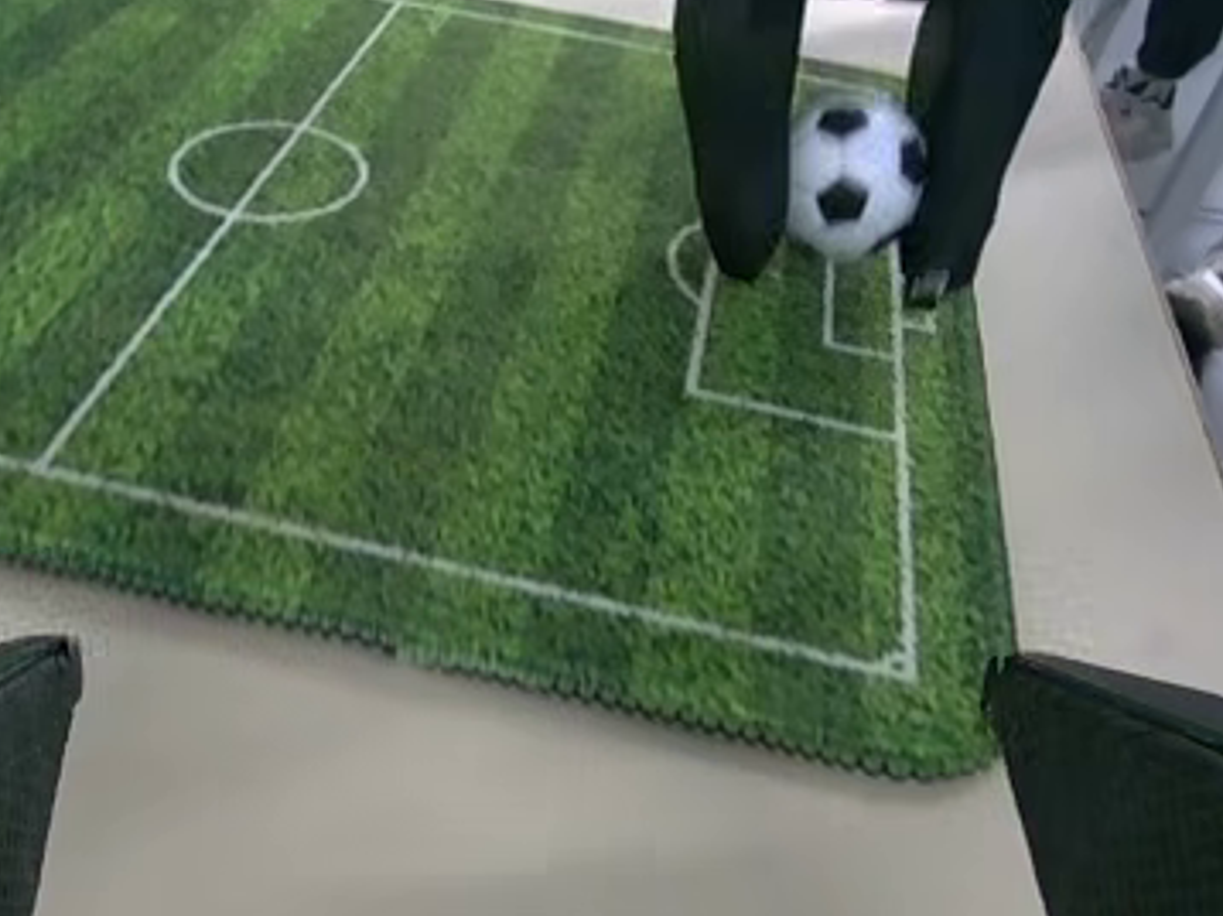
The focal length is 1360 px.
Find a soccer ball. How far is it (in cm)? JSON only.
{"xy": [859, 148], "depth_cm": 20.1}
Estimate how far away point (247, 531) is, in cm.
15.8
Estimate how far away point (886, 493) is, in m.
0.176
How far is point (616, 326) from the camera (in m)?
0.199
